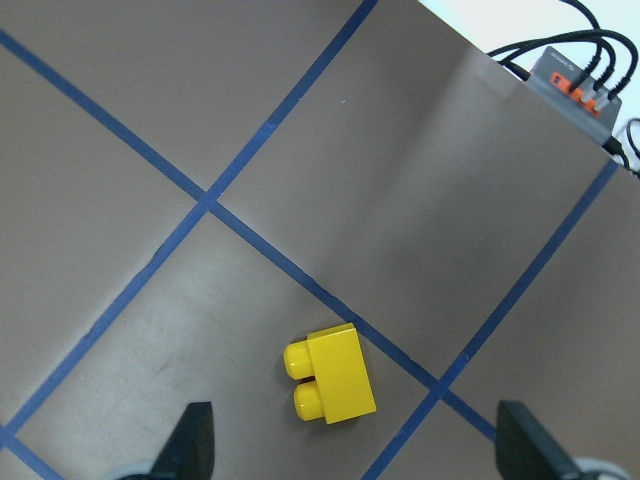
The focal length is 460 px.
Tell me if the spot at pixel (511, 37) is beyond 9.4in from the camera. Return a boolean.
true
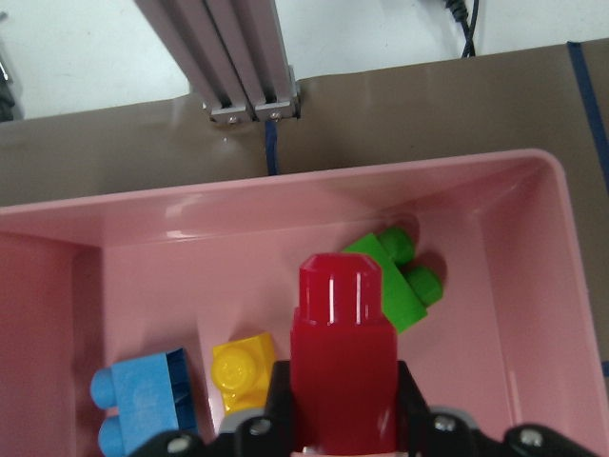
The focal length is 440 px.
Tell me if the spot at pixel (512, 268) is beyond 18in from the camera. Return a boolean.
false
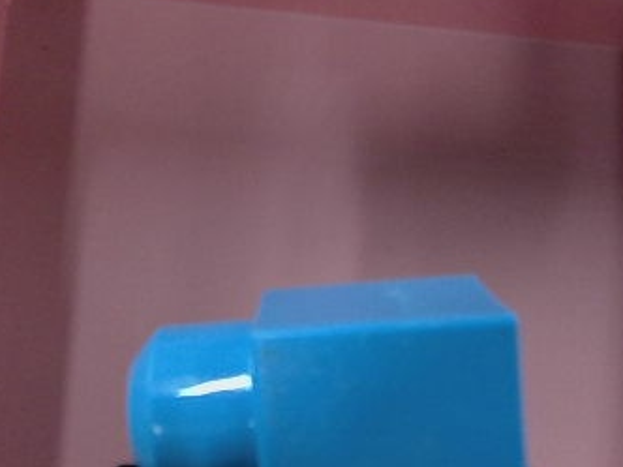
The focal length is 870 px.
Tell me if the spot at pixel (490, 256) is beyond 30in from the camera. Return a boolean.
false
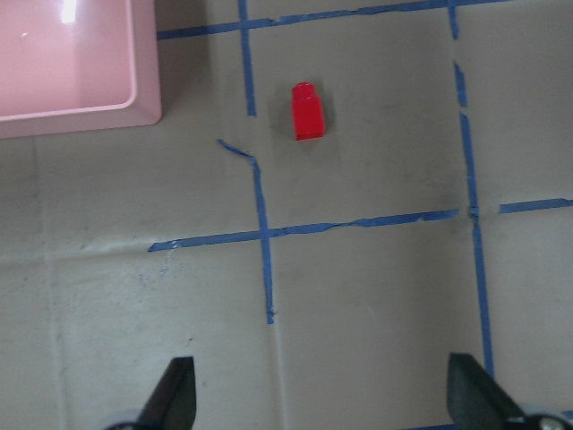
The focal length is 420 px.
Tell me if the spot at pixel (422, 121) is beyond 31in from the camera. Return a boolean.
false
